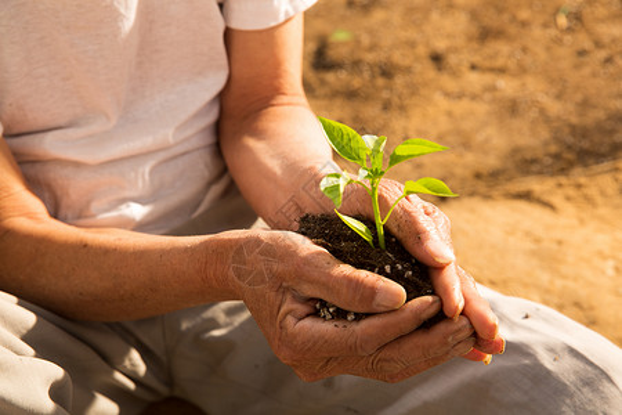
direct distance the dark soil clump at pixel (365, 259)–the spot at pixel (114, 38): 26cm
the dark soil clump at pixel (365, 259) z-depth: 72cm
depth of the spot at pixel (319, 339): 70cm
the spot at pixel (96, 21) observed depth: 79cm
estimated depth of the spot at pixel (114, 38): 80cm
